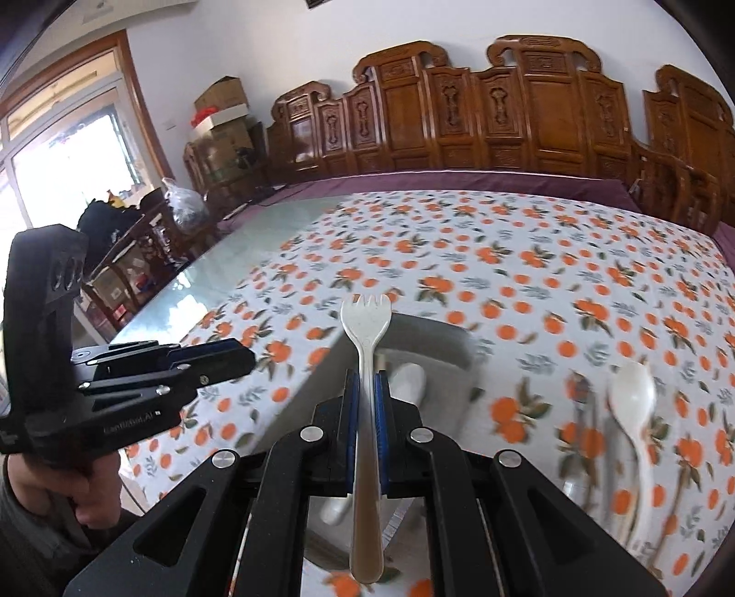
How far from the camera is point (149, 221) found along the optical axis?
91.3cm

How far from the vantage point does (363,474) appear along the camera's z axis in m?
0.090

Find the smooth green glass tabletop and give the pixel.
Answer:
(239, 248)

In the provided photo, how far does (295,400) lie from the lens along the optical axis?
220 millimetres

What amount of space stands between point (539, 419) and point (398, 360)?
151 mm

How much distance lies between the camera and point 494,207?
19.67 inches

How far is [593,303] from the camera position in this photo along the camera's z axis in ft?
0.853

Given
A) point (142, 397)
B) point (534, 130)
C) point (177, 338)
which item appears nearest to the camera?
point (142, 397)

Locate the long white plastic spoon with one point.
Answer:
(636, 422)

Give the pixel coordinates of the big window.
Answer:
[69,169]

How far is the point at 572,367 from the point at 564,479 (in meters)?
0.112

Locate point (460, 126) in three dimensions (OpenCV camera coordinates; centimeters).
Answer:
(41.9, -81.6, 101.7)

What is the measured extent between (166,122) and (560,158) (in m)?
2.536

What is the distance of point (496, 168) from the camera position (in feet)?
3.360

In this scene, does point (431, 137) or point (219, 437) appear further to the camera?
point (431, 137)

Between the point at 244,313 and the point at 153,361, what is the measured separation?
299 millimetres

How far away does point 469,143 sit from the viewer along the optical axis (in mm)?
1036

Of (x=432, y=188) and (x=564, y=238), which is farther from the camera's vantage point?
(x=432, y=188)

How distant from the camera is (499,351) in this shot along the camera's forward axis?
0.854 ft

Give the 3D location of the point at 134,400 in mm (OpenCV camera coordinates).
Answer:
(-98, 38, 85)
